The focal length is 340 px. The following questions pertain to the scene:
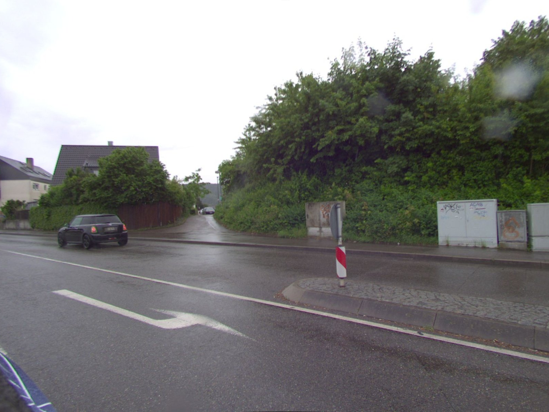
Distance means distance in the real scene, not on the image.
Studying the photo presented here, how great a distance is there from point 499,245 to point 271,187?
37.1ft

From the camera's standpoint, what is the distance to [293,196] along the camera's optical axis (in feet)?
57.9

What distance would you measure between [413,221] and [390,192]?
2.45 m

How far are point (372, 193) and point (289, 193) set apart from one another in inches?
171

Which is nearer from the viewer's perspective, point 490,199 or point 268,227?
point 490,199

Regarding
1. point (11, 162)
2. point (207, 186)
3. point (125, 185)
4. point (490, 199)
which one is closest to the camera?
point (490, 199)

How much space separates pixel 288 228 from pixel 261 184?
790 centimetres

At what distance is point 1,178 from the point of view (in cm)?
5692

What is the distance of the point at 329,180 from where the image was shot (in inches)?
716

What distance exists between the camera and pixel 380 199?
563 inches

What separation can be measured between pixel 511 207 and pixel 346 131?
7472 mm

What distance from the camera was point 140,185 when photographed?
22.8m

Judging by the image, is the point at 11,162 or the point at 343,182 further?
the point at 11,162

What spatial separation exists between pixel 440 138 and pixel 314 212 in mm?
6208

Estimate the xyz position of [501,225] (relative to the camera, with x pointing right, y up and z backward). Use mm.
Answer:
(7290, -601, -10710)

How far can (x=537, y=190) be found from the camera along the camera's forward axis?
12657mm

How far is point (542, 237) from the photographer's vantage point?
1014cm

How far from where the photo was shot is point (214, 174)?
95.4 feet

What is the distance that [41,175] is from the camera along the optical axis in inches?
2658

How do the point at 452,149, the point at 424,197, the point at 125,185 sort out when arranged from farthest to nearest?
the point at 125,185 > the point at 452,149 > the point at 424,197

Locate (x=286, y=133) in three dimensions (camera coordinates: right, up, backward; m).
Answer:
(0.65, 3.62, -17.62)

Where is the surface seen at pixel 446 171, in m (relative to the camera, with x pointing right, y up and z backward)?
(7.55, 1.48, -14.75)

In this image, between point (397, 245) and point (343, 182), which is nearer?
point (397, 245)
